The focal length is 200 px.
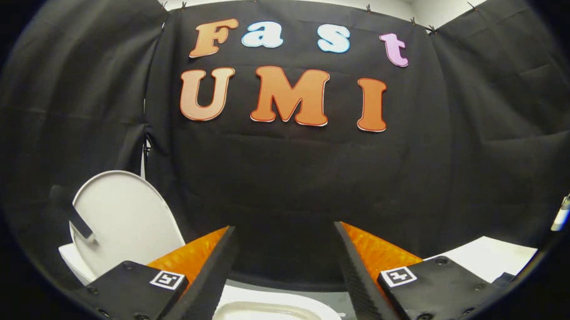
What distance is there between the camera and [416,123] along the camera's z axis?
1.026 m

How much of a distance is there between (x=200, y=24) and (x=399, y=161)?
5.422 ft

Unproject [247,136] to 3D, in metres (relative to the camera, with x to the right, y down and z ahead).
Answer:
(-0.198, -0.143, 1.069)

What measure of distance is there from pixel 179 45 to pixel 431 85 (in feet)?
5.638

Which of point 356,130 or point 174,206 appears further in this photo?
point 174,206

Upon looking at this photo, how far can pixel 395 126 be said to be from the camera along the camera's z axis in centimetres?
101.9

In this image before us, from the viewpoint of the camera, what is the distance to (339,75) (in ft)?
3.306

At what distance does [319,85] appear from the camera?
3.290 feet

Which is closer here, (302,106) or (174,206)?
(302,106)

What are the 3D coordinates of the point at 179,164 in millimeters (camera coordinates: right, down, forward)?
(-649, 40, 1140)

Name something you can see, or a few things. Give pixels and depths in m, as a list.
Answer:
- black cloth wall (287, 175): 1.070 m

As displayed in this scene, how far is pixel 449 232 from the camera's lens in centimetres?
100.6

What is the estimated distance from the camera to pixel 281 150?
1060 mm

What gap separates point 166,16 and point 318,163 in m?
1.706

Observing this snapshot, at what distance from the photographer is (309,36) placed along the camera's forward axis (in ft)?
3.264

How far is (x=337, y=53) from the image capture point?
3.270 ft

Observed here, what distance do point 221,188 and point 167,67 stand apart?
0.977 metres
